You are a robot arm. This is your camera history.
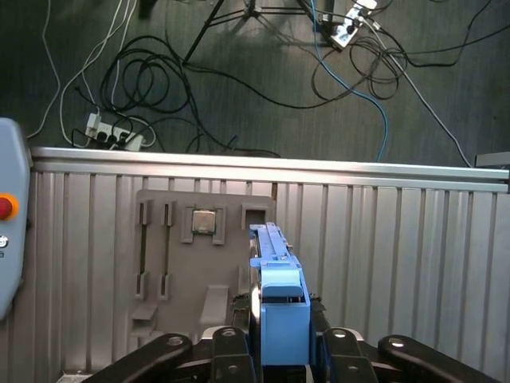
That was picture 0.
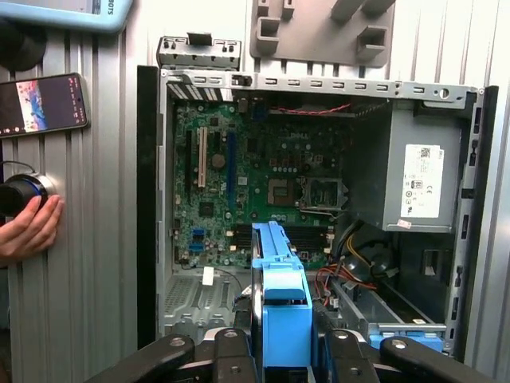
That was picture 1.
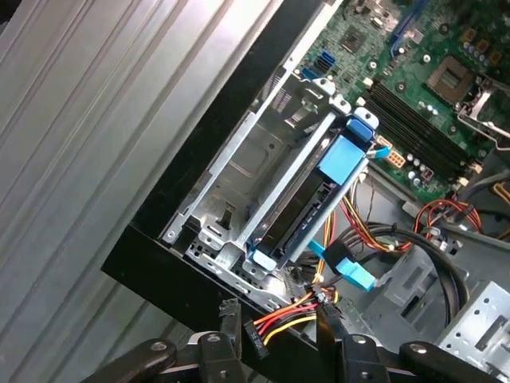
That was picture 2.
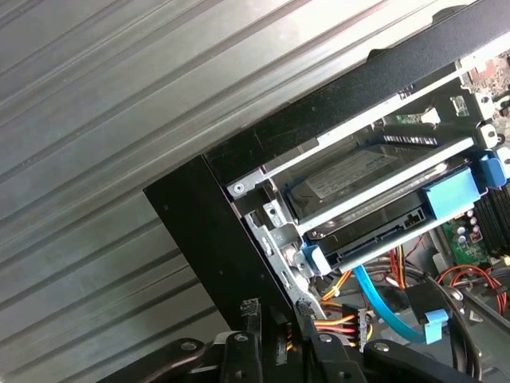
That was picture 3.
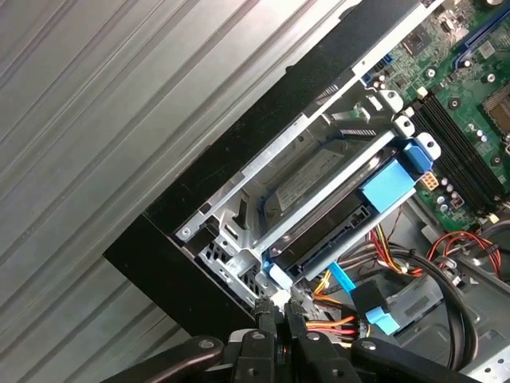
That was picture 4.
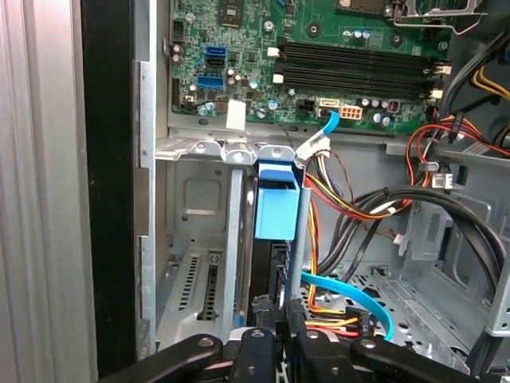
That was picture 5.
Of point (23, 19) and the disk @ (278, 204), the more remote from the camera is point (23, 19).
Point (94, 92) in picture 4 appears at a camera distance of 32 centimeters.
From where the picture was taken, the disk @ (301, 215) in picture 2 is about 21 centimeters away.
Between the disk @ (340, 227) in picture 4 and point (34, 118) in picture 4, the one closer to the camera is the disk @ (340, 227) in picture 4.
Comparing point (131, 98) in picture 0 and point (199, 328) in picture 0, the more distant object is point (131, 98) in picture 0.
